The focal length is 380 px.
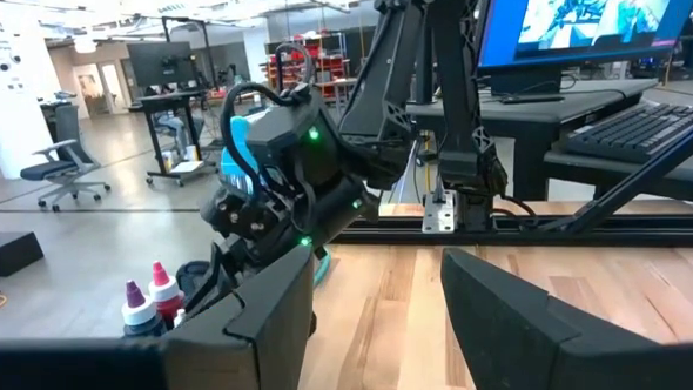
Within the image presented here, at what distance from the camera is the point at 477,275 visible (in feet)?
0.28

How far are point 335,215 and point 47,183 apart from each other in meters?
5.49

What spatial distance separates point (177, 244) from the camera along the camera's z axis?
109.32 inches

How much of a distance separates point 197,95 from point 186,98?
0.685 ft

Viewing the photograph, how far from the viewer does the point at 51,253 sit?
9.368 feet

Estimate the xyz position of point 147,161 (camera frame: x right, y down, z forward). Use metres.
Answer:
(-2.651, -0.446, 5.020)

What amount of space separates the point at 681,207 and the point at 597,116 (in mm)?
377

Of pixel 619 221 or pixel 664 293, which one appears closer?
pixel 664 293

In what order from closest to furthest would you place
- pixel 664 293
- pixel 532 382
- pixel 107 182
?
pixel 532 382 → pixel 664 293 → pixel 107 182

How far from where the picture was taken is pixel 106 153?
16.831 ft

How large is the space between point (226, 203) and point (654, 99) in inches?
52.09

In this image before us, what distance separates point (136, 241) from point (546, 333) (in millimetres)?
3293

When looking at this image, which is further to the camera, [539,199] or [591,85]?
[591,85]

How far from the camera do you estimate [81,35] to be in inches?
201.22

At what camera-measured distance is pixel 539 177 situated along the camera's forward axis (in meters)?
0.84

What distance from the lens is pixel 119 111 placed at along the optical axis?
17.768ft

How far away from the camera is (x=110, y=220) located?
3381 millimetres

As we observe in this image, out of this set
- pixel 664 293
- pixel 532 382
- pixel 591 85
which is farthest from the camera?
pixel 591 85

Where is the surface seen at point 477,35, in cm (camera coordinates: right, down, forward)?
(25.9, -31.5, 75.1)

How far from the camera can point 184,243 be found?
278.7 centimetres

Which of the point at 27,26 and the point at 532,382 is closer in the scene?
the point at 532,382

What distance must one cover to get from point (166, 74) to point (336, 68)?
231.7cm

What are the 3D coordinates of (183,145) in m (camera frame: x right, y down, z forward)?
(-1.964, -0.603, 4.562)
